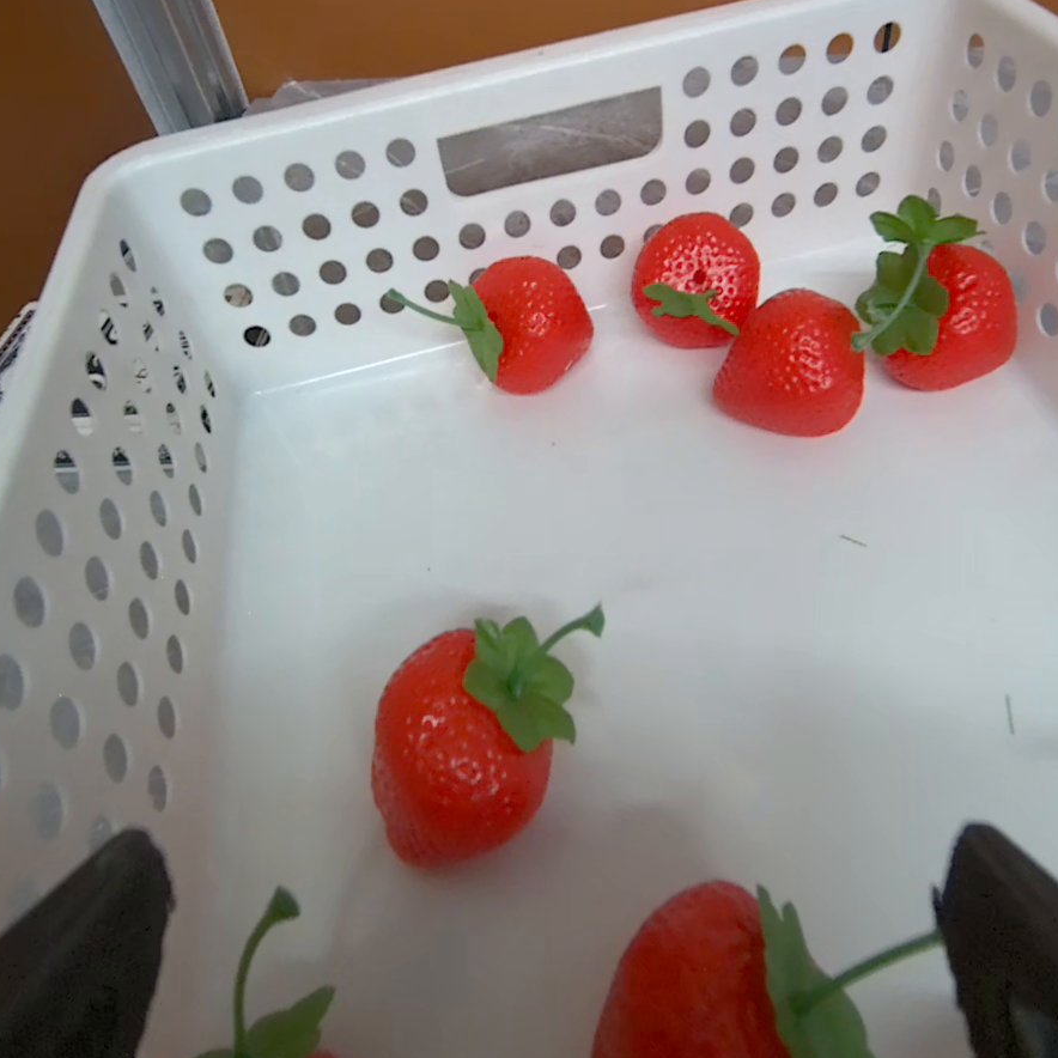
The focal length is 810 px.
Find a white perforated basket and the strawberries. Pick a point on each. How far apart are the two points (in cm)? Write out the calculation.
White perforated basket: at (557, 65), depth ~ 23.4 cm
Strawberries: at (790, 364), depth ~ 22.6 cm
Difference in the image plane ~ 10.5 cm
Depth difference = 23.4 - 22.6 = 0.8 cm
Straight-line distance = sqrt(difference in the image plane**2 + depth difference**2) = sqrt(10.5**2 + 0.8**2) = 10.5 cm
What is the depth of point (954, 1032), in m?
0.143
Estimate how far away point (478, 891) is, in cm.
16.8
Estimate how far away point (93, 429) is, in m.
0.182
